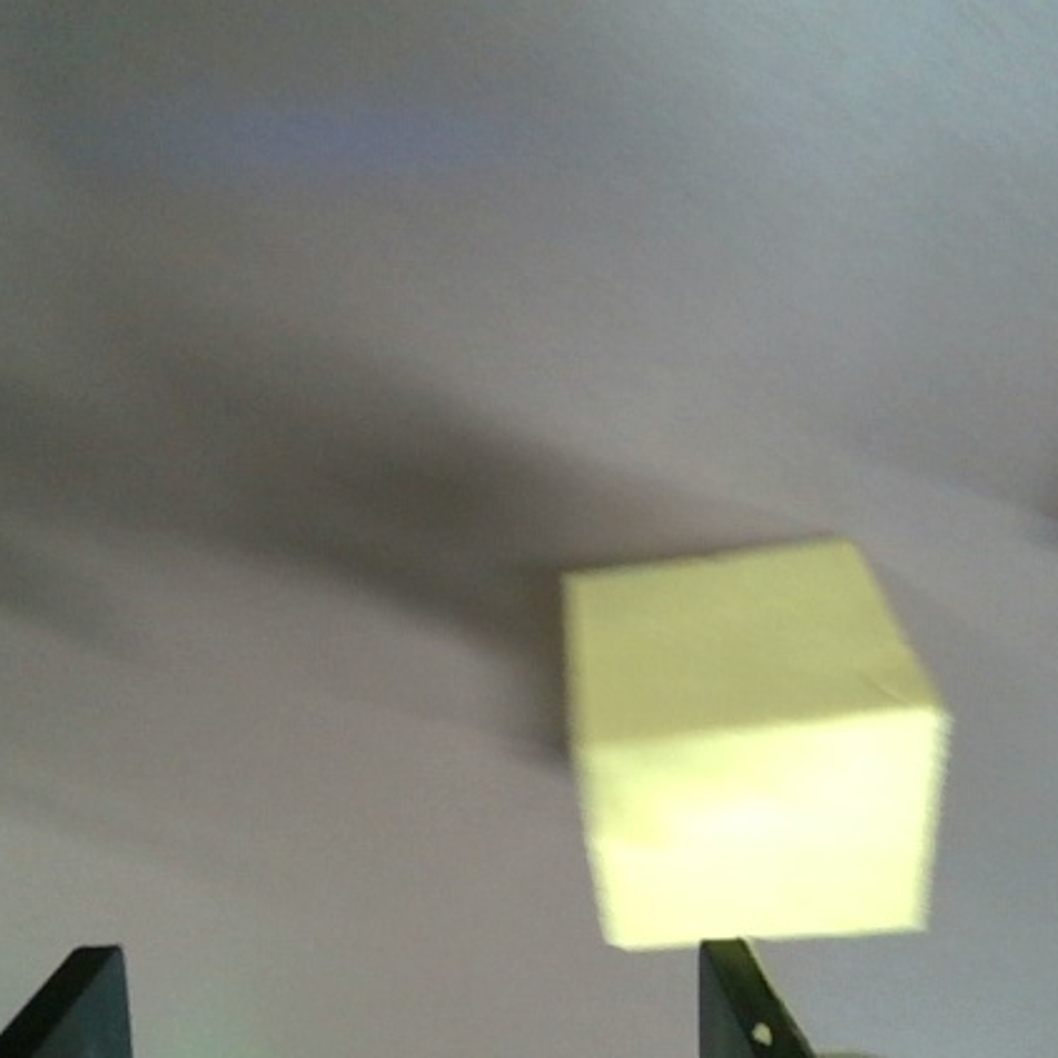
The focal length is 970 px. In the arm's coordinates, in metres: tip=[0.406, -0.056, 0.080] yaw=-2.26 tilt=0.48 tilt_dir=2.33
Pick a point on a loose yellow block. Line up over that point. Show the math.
Loose yellow block: at (750, 743)
Where the gripper would land: (452, 654)
Offset right in the image ≈ 0.057 m
Offset up in the image ≈ 0.025 m (measured in the arm's xy plane; from this camera angle, the point appears below the landing spot)
Image right, in the arm's axes = (cos(yaw), sin(yaw)) = (cos(-2.26), sin(-2.26)) = (-0.636, -0.772)
Image up, in the arm's axes = (-sin(yaw), cos(yaw)) = (0.772, -0.636)
Move = offset right · image right + offset up · image up = 0.057 · (-0.636, -0.772) + 0.025 · (0.772, -0.636) = (-0.017, -0.060) m
Goal = tip + move = (0.406, -0.056) + (-0.017, -0.060) = (0.389, -0.116) m
Length of the move = √((-0.017)² + (-0.060)²) = 0.062 m
Already lined up (within 0.02 m)? 0.062 ≥ 0.02, so no
